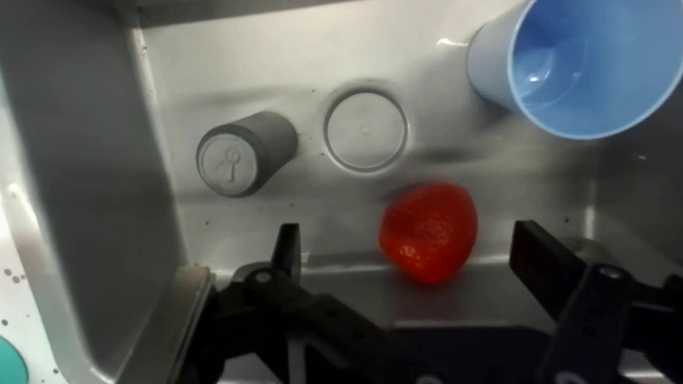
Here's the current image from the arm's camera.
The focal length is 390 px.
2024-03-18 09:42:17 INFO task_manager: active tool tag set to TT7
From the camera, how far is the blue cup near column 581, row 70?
Approximately 149 millimetres
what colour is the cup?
light blue
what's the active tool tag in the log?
it's TT7
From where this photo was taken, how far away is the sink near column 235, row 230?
Approximately 214 millimetres
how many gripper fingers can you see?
there are two gripper fingers in view.
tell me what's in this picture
a gripper is reaching into a metal sink that holds a grey can-like cylinder, a rounded red object and a plastic cup.
